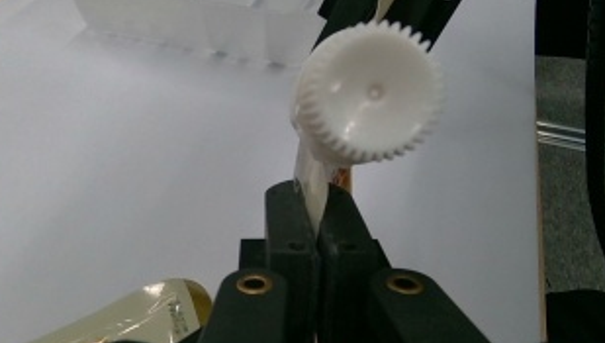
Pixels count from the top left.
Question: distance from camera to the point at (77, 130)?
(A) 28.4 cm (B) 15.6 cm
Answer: (A)

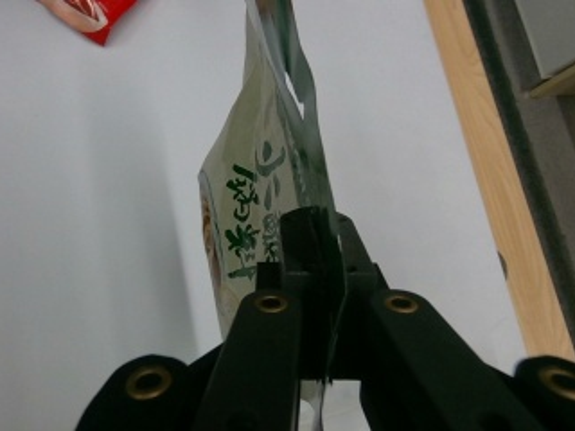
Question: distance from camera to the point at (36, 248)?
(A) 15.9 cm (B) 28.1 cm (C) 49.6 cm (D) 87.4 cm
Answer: (B)

